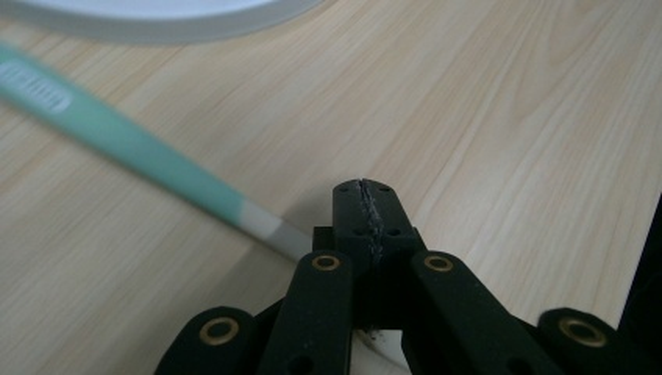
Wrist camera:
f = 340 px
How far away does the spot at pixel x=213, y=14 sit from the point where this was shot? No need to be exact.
Approx. 12 cm
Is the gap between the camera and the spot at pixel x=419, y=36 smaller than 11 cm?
No
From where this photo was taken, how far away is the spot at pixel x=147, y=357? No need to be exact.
Approx. 9 cm
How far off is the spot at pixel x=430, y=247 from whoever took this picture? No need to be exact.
Approx. 12 cm
